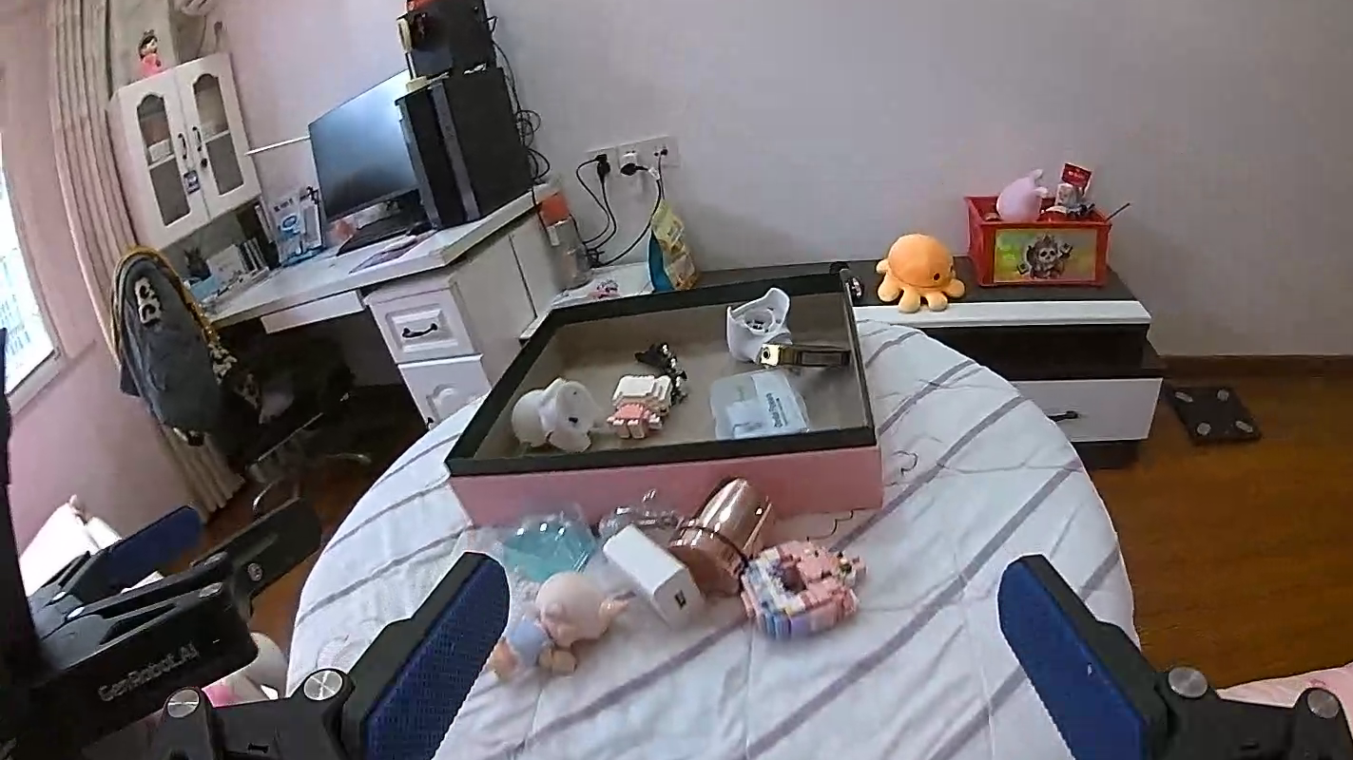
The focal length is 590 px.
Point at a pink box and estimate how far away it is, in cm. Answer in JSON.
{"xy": [665, 481], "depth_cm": 33.8}
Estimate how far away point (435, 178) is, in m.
1.20
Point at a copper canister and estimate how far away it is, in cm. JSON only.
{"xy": [719, 532], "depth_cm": 29.5}
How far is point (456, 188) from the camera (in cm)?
122.4
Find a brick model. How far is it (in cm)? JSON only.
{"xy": [799, 584], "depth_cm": 29.0}
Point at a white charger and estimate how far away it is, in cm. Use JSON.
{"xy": [656, 579], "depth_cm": 27.7}
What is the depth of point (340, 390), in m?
1.61
